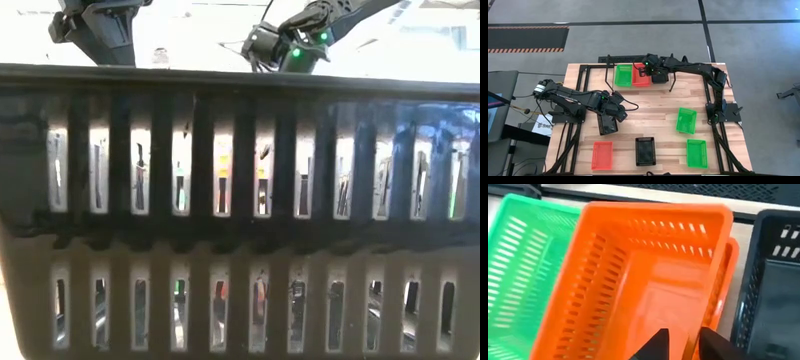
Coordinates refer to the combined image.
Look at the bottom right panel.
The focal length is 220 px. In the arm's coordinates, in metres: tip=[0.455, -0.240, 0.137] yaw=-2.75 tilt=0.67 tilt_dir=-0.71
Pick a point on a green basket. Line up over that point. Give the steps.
Green basket: at (506, 285)
Spot straight below the gripper: (710, 341)
Error right in the image ≈ -0.209 m
Error up in the image ≈ 0.059 m
Image right, in the arm's axes = (cos(yaw), sin(yaw)) = (cos(-2.75), sin(-2.75)) = (-0.924, -0.382)
Image up, in the arm's axes = (-sin(yaw), cos(yaw)) = (0.382, -0.924)
Move = error right * image right + error up * image up = -0.209 * (-0.924, -0.382) + 0.059 * (0.382, -0.924) = (0.216, 0.025) m
New position = tip + move = (0.455, -0.240) + (0.216, 0.025) = (0.671, -0.215) m
Distance to move = sqrt(0.216^2 + 0.025^2) = 0.217 m
Lined up to begin with (within 0.02 m)? 0.217 >= 0.02, so no
